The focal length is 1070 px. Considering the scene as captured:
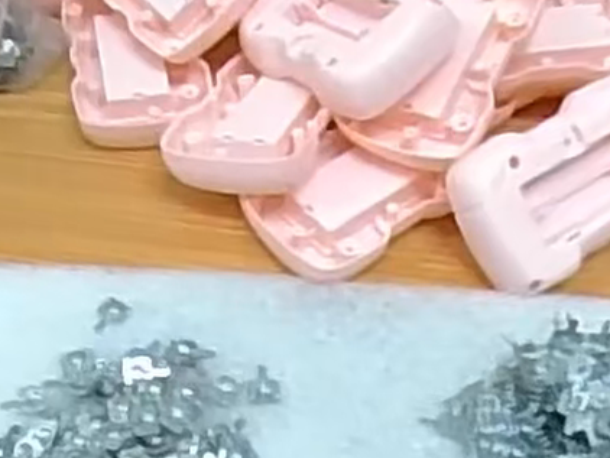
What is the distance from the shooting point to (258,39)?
16.44 inches

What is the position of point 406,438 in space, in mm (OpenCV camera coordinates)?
(31, 65, 334)

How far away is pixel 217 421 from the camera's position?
13.02 inches

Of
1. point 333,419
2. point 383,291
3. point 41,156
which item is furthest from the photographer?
point 41,156

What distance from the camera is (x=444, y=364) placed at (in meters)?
0.352

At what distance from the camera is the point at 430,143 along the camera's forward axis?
398 millimetres

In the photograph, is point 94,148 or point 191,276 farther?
point 94,148

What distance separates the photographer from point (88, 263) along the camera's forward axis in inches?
14.87

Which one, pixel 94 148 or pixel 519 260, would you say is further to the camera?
pixel 94 148

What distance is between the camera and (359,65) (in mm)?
377

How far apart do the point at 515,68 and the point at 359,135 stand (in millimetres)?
64

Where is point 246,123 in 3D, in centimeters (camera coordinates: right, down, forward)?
(-2.2, -3.9, 39.4)

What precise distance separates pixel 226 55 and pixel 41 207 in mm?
100

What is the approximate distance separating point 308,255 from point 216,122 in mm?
64

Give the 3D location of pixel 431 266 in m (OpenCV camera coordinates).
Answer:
(0.045, 0.013, 0.386)

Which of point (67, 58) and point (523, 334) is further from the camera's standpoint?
point (67, 58)

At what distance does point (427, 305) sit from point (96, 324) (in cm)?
11.2

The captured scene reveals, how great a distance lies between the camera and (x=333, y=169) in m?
0.398

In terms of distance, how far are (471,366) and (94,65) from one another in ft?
0.658

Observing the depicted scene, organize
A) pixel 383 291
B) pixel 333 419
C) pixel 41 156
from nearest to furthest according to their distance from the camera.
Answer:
pixel 333 419, pixel 383 291, pixel 41 156

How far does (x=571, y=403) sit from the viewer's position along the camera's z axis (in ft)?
1.058

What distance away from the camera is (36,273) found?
0.367 m

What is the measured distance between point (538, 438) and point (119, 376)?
0.129m
